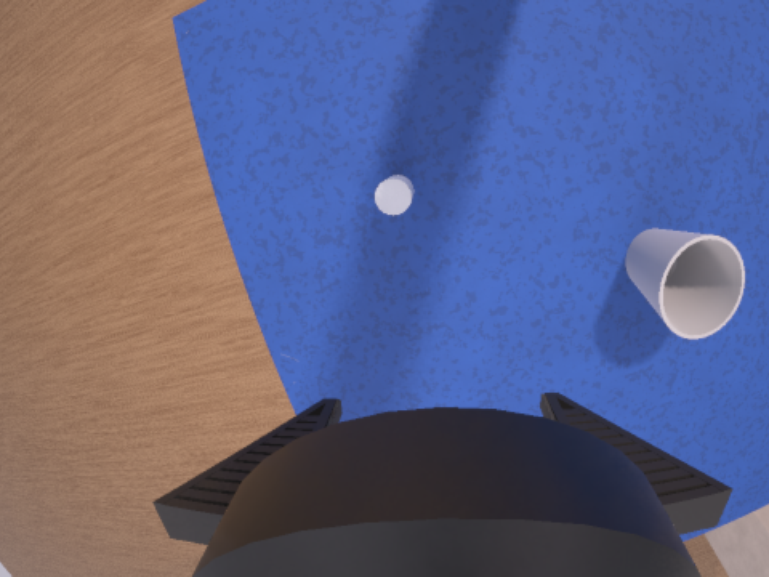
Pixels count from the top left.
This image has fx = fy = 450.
Nearest to the fingers out of the cup and the cylinder?
Answer: I'd say the cylinder.
How far left/right must the TCP travel to sit in line with the point at (330, 316)? (Unit: inches)
Answer: Approximately 3.7 inches left.
How far forward until the jaws are level with the point at (330, 316)? (Unit: inches)
Answer: Around 9.9 inches forward.
How far is the point at (648, 401) displaced sideways from the gripper fingers? (Unit: inches)
Answer: 8.8 inches right, roughly.
up or down, tool frame, gripper line to the point at (648, 401), how far
(Unit: inches)
Answer: About 6.3 inches down.
Approach-axis distance from fingertips to the point at (747, 302), please. (Unit: inches)
Answer: Looks like 10.0 inches.
Looking at the image, is the point at (747, 302) situated on the gripper's left or right?
Answer: Easy: right.
